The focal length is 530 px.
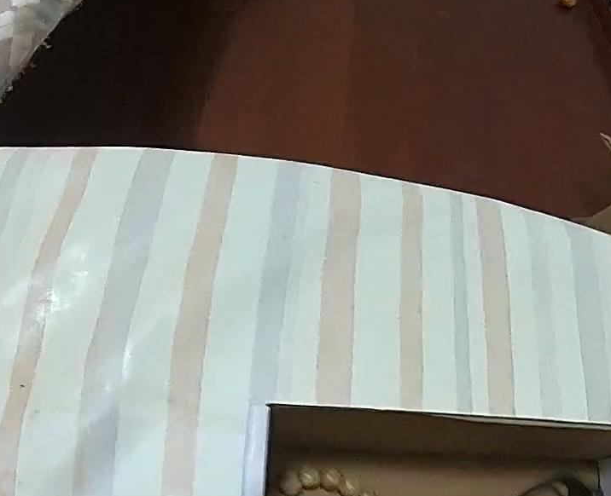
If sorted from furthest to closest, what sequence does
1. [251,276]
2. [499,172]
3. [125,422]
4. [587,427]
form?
[499,172] → [251,276] → [125,422] → [587,427]

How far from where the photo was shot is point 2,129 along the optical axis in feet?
2.791

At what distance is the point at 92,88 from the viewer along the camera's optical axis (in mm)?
916

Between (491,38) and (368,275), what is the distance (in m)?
1.130

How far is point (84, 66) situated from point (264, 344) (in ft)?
3.060

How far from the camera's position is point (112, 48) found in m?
0.979

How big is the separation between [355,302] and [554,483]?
13.1cm

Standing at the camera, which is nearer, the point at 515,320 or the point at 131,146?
the point at 515,320

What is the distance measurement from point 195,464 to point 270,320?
0.074m

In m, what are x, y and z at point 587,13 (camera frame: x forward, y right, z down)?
(1.368, 0.820, -0.806)

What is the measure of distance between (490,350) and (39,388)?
8.53 inches

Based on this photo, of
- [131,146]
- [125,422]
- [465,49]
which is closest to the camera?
[125,422]

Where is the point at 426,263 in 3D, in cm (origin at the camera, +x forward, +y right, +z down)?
(26.4, 6.1, 0.7)

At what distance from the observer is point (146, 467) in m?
0.199

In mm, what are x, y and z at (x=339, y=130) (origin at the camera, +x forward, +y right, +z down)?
(923, 55, -212)

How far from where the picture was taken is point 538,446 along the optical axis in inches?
7.42

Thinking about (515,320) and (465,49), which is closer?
(515,320)

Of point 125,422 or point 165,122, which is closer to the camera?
point 125,422

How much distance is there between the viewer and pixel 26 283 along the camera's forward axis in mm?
235

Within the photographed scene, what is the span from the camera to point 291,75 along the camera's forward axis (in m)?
0.982

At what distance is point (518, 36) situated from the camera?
1194 mm

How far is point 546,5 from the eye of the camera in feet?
4.343

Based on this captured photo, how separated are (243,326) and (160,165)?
105 mm
